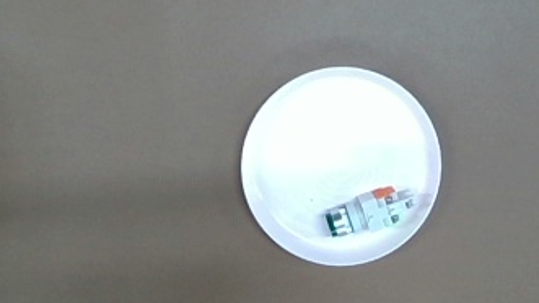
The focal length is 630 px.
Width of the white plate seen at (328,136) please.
For the white plate seen at (328,136), the width is 19 centimetres.
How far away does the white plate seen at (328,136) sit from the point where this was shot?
The white plate seen at (328,136) is at a depth of 59 centimetres.
